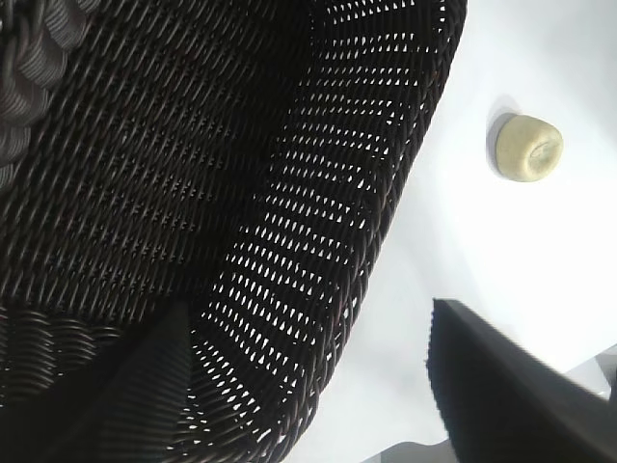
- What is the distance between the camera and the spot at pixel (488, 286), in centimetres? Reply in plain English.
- From the viewpoint of this photo, the spot at pixel (488, 286) is 52.1 cm away.
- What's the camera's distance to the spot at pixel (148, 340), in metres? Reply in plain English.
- From where the picture was taken, the spot at pixel (148, 340) is about 0.088 m away.
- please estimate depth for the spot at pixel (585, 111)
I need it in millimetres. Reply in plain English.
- The spot at pixel (585, 111) is at a depth of 565 mm.
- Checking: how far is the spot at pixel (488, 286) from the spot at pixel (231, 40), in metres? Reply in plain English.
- distance from the spot at pixel (488, 286) to the spot at pixel (231, 40) is roughly 0.365 m
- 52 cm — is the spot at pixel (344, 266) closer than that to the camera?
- yes
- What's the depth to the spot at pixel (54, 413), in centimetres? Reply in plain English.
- From where the picture was taken, the spot at pixel (54, 413) is about 6.5 cm away.
